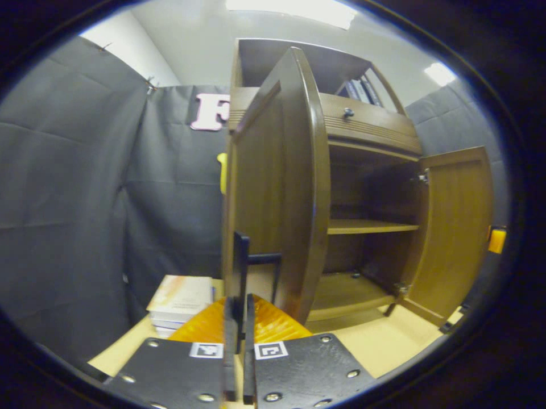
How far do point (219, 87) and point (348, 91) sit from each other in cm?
92.4

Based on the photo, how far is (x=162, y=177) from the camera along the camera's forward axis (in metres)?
0.806

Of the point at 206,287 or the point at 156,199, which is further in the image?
the point at 156,199

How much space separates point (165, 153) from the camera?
824 millimetres

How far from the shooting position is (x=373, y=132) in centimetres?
41.1

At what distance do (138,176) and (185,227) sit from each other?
0.406m

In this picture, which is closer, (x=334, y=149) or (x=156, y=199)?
(x=334, y=149)

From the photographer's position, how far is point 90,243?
43.6cm

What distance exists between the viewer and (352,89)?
59.3 cm

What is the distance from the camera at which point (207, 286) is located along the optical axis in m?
0.563

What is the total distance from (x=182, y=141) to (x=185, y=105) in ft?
1.060

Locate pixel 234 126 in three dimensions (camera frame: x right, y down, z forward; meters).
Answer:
(-0.080, -0.199, 0.369)

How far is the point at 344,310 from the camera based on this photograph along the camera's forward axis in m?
0.460

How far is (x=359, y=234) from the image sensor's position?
0.798m

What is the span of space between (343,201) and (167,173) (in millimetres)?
879

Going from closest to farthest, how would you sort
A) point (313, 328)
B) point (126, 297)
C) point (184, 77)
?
point (313, 328), point (126, 297), point (184, 77)

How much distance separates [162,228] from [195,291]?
1.514 ft

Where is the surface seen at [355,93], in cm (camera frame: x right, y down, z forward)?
(38.9, -53.3, 59.0)

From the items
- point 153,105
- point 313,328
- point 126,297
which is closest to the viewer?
point 313,328

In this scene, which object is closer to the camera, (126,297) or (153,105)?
(126,297)

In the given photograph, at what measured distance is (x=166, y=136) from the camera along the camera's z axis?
0.838m

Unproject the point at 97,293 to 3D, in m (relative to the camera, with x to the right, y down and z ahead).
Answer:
(-0.705, 0.442, 0.396)

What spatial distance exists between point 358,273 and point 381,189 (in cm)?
44.8
